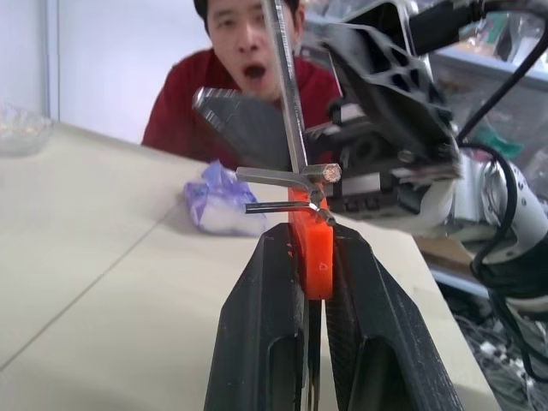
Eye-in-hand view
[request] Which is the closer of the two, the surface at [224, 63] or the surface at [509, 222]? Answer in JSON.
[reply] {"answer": "surface at [509, 222]"}
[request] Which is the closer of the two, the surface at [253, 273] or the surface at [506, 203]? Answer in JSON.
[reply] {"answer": "surface at [253, 273]"}
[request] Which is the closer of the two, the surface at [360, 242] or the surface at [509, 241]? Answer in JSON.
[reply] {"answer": "surface at [360, 242]"}
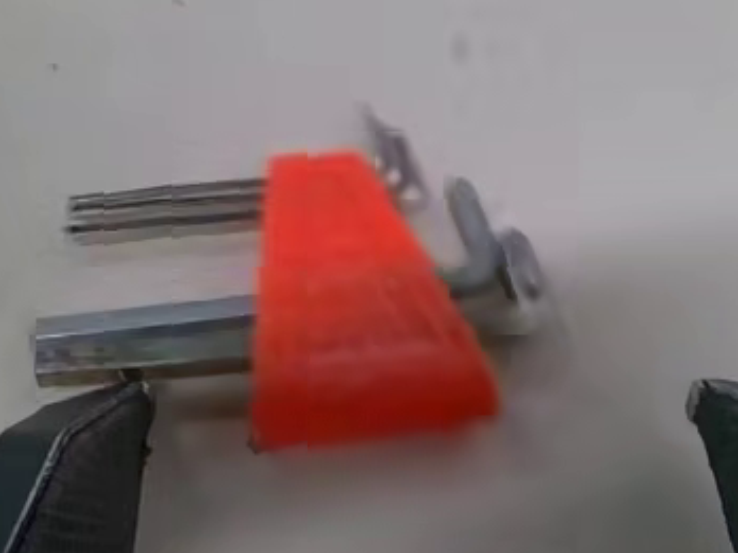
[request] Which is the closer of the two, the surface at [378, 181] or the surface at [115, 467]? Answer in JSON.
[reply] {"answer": "surface at [115, 467]"}
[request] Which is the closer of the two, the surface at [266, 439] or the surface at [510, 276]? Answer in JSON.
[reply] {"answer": "surface at [266, 439]"}
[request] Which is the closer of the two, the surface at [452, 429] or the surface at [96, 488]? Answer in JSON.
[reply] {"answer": "surface at [96, 488]"}
